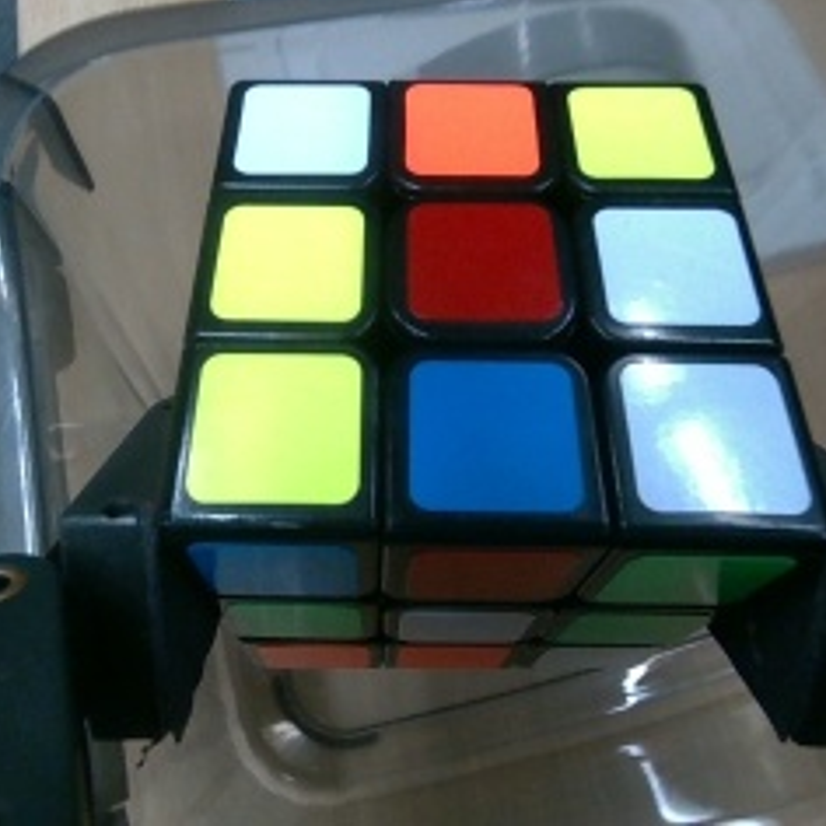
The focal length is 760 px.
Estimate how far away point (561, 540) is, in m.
0.066
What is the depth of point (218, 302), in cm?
7.6
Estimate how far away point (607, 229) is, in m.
0.080
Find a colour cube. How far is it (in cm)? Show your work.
Location: (495, 481)
Endpoints: (183, 374), (789, 374)
Span in the image = 789 − 183 = 606 px
Real span ≈ 5.8 cm
Distance = focal length × real span / span in the image = 760 × 5.8 / 606 = 7.3 cm
